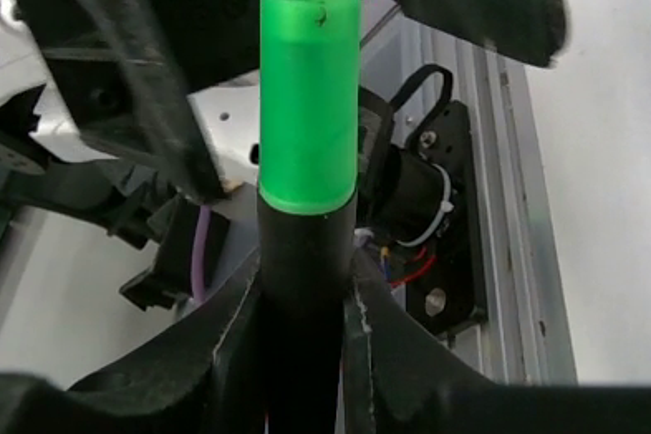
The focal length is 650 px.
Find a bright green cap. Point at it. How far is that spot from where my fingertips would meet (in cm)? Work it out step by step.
Where the fingertips would meet: pixel (310, 261), depth ≈ 14.9 cm
Bright green cap: pixel (310, 20), depth ≈ 9.0 cm
Ahead = object depth − fingertip depth = 9.0 − 14.9 = -5.9 cm
Right of the fingertips ≈ 0.2 cm
Down from the fingertips ≈ -4.0 cm
Straight-line distance = √(ahead² + right² + down²) = √((-5.9)² + 0.2² + (-4.0)²) = 7.1 cm
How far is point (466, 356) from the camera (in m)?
0.419
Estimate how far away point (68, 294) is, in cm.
234.5
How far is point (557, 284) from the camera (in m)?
0.380
